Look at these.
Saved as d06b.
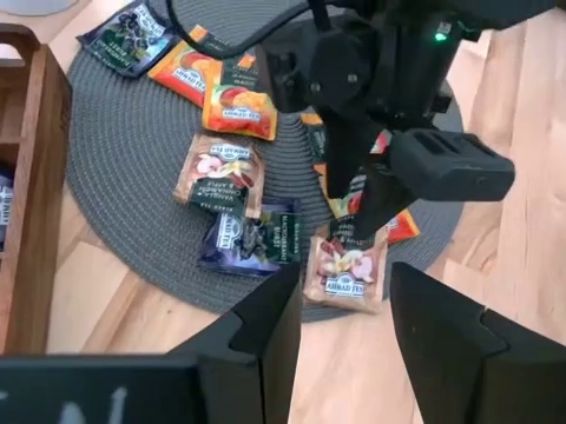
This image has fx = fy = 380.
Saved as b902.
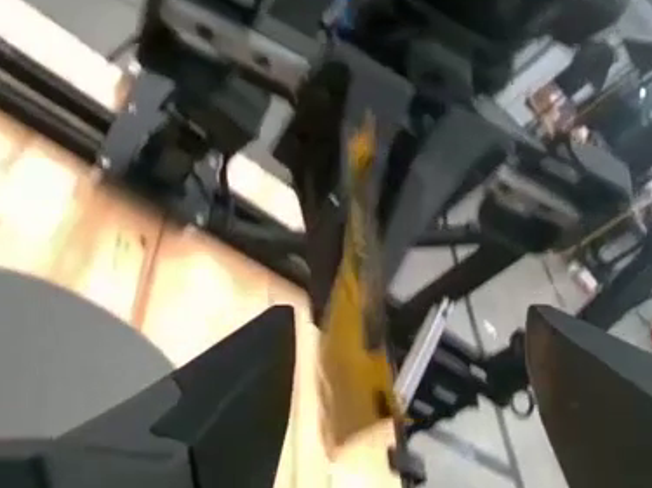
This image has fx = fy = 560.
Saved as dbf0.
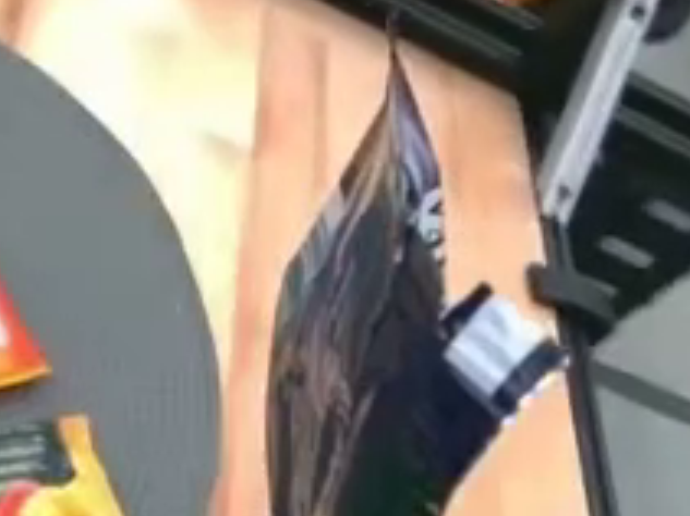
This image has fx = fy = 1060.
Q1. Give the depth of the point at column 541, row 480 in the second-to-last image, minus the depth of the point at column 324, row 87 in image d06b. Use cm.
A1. 245.8 centimetres

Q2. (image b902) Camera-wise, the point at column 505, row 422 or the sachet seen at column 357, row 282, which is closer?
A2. the sachet seen at column 357, row 282

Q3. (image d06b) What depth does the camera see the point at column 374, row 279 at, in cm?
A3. 29.8 centimetres

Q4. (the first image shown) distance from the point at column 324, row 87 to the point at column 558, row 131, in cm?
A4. 36.4 centimetres

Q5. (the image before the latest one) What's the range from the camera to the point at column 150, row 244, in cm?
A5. 56.2 centimetres

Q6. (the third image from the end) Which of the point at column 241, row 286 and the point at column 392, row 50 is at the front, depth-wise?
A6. the point at column 392, row 50

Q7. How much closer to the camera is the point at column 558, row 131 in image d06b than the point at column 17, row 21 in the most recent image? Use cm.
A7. 12.1 centimetres

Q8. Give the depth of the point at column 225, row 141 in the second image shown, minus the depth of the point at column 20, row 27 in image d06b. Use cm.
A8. 28.6 centimetres

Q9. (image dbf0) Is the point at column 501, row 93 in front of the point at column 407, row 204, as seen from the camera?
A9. no

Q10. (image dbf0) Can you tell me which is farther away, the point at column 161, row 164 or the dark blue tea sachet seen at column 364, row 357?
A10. the point at column 161, row 164

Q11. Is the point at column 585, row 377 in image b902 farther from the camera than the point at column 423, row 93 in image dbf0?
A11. no

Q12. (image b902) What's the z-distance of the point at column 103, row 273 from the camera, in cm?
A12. 50.1 centimetres

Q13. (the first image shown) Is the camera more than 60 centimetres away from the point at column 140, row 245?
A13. no

